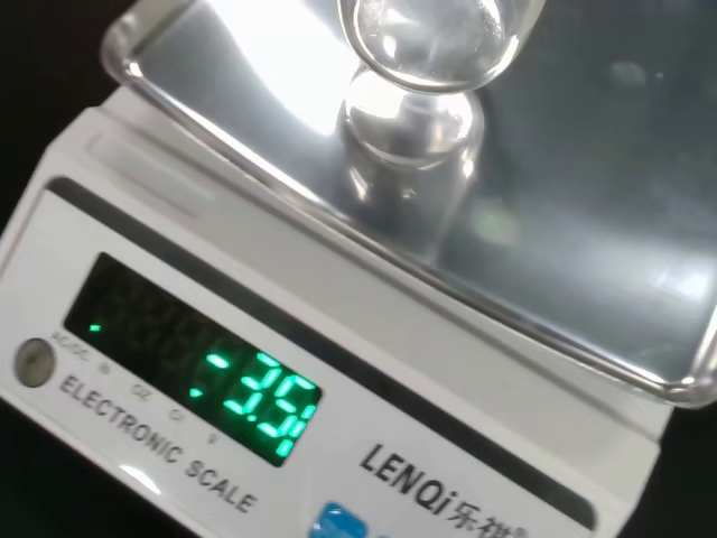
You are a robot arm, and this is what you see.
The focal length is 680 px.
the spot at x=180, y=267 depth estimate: 19.5 cm
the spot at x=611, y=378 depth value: 16.7 cm
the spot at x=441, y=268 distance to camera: 17.9 cm
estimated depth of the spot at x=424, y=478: 18.1 cm
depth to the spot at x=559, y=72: 20.1 cm
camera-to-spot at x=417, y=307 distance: 18.9 cm
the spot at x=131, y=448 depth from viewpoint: 19.6 cm
